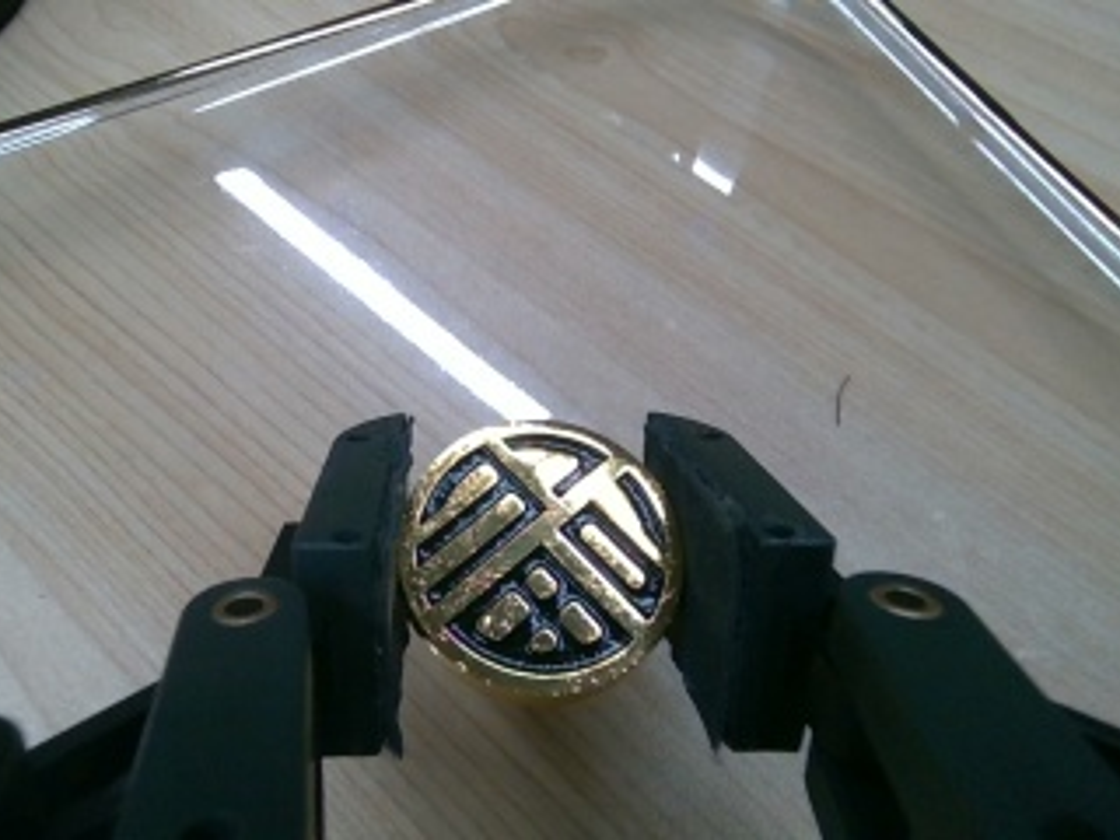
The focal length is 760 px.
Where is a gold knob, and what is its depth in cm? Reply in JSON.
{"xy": [544, 558], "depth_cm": 7.9}
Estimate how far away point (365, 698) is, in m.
0.070
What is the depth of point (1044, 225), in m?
0.153
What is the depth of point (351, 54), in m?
0.182
